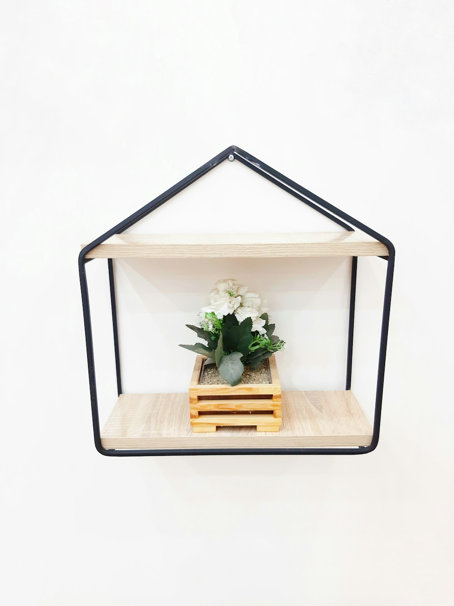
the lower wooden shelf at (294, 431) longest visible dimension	36.8cm
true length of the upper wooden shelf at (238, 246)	38.1cm
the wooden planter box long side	12.2cm
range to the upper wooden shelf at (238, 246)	75.9cm
